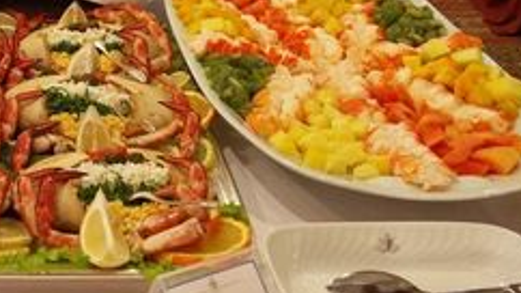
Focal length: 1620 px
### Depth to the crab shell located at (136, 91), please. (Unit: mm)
In camera coordinates, the crab shell located at (136, 91) has a depth of 1488mm.

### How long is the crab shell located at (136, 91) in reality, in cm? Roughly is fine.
Tip to tip, the crab shell located at (136, 91) measures about 16cm.

